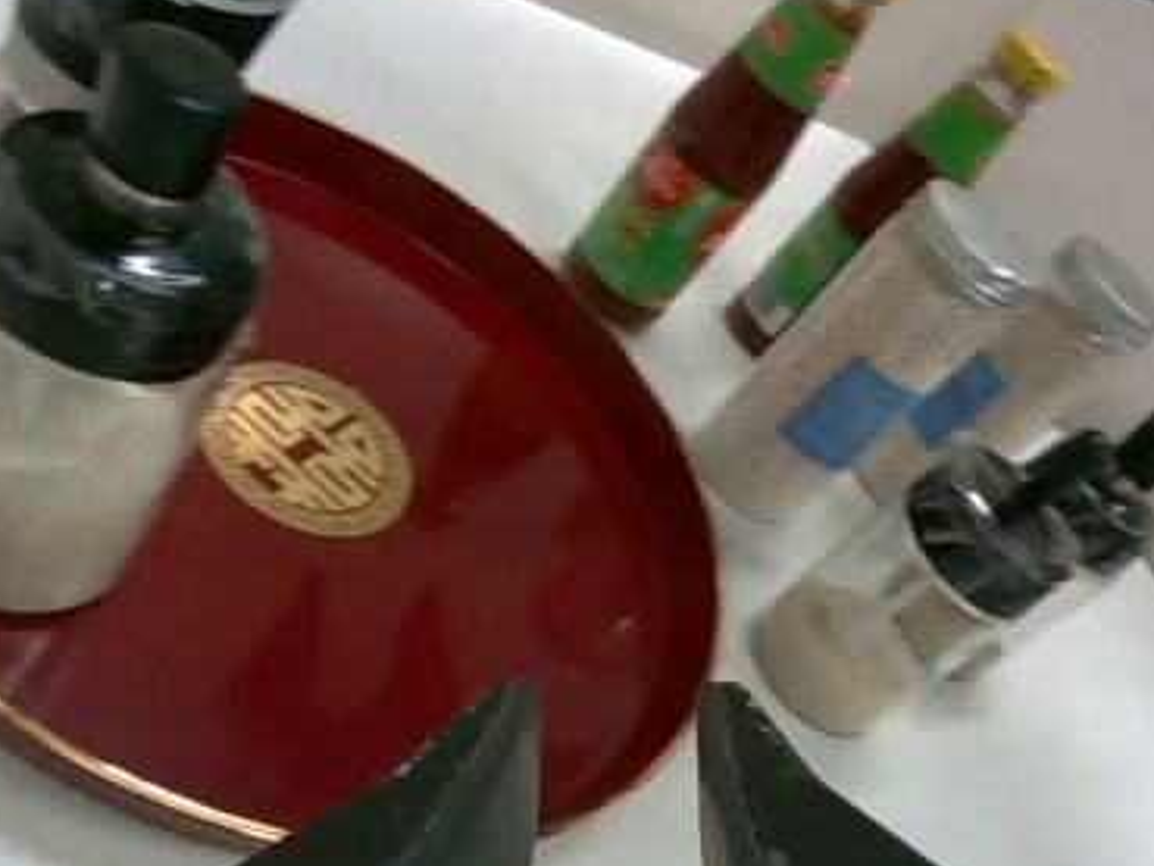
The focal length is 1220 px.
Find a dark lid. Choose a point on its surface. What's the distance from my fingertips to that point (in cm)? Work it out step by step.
Where the fingertips would meet: at (613, 709), depth ≈ 14.9 cm
Dark lid: at (170, 95), depth ≈ 22.0 cm
Ahead = object depth − fingertip depth = 22.0 − 14.9 = 7.1 cm
Right of the fingertips ≈ -8.3 cm
Down from the fingertips ≈ -10.4 cm
Distance = √(ahead² + right² + down²) = √(7.1² + (-8.3)² + (-10.4)²) = 15.1 cm
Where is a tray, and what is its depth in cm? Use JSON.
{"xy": [289, 636], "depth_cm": 34.4}
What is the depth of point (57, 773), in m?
0.275
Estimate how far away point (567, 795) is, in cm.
36.6
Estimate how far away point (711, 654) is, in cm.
41.5
